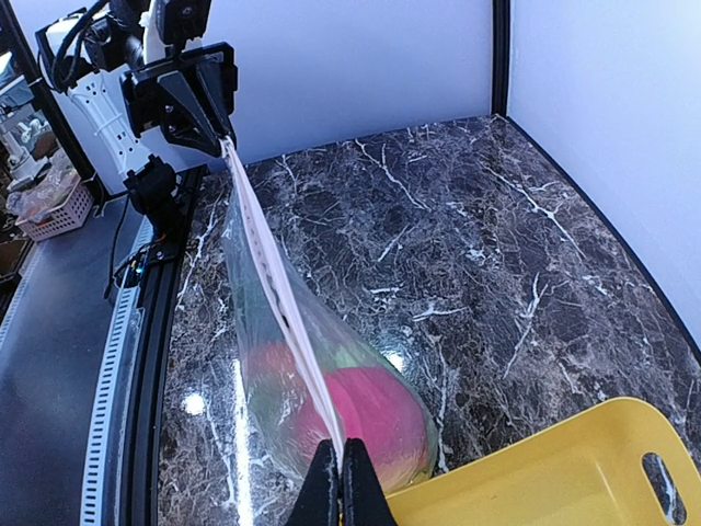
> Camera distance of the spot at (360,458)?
8.0 centimetres
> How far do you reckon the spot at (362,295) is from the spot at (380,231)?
12.4 centimetres
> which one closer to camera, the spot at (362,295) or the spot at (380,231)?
the spot at (362,295)
